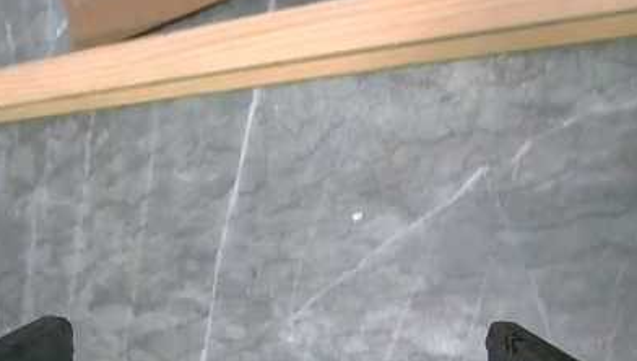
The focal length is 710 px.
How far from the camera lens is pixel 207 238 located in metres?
0.271

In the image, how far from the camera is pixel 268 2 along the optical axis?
0.237 meters

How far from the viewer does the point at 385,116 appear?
22.5 cm

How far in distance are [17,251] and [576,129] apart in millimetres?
256

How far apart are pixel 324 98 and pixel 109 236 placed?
4.75 inches

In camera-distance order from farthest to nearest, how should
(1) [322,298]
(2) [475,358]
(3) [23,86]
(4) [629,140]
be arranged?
1. (3) [23,86]
2. (1) [322,298]
3. (2) [475,358]
4. (4) [629,140]

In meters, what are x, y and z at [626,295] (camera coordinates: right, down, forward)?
(0.087, 0.032, 0.198)

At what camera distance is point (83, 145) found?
0.295 m

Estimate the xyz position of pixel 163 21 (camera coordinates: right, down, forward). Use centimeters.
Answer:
(-5.5, -5.6, 25.6)

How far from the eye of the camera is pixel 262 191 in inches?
9.99

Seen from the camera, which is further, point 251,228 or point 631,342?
point 251,228

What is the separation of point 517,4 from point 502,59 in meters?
0.025

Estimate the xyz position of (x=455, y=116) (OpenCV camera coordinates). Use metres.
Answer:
(0.041, -0.019, 0.214)

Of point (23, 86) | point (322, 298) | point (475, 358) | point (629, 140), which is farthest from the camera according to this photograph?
point (23, 86)

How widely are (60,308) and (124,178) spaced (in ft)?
0.268

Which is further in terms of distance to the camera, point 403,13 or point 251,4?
point 251,4

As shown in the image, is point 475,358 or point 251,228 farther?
point 251,228

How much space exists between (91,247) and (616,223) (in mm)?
211

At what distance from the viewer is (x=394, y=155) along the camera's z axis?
22.6 centimetres

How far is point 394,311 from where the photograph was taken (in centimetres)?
23.6

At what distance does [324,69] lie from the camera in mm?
226

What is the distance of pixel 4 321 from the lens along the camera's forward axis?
0.346 metres

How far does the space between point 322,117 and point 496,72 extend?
0.059 m
